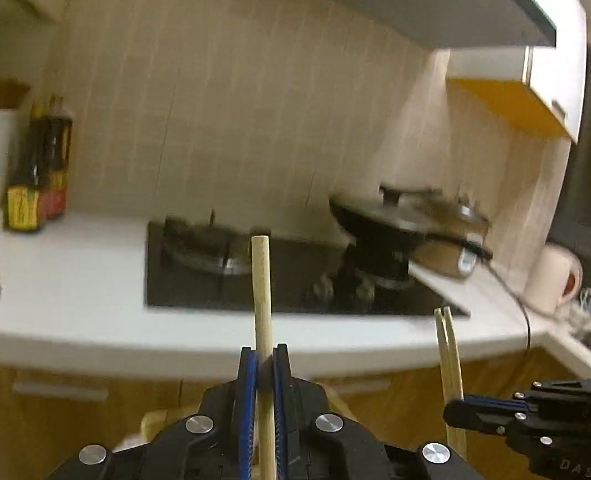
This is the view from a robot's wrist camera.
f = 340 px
From the upright chopstick located at column 262, row 304, how far is pixel column 517, row 294? (Unit: cm)
124.5 centimetres
What distance separates pixel column 534, row 370 from the camera? (Unit: cm)
83.3 centimetres
How far is the upright chopstick located at column 262, row 304 from where the picture was taken? (Unit: cm)
12.2 centimetres
